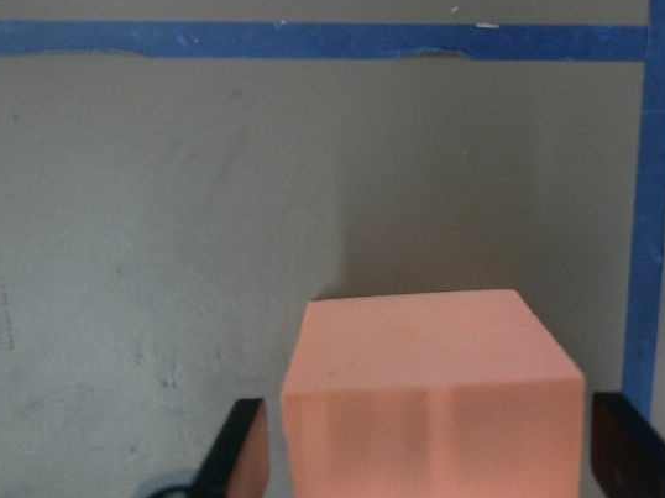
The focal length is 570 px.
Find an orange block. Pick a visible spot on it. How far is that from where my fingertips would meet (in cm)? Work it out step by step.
Where the fingertips would meet: at (426, 412), depth: about 16.0 cm
Orange block: at (443, 396), depth: about 12.0 cm
Forward = object depth - fingertip depth = 12.0 - 16.0 = -4.0 cm
Right of the fingertips: about 0.0 cm
Down from the fingertips: about -1.8 cm
Total distance = sqrt(forward^2 + right^2 + down^2) = sqrt((-4.0)^2 + 0.0^2 + (-1.8)^2) = 4.4 cm
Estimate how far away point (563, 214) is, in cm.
16.9
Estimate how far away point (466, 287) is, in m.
0.172
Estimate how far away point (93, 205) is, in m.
0.167
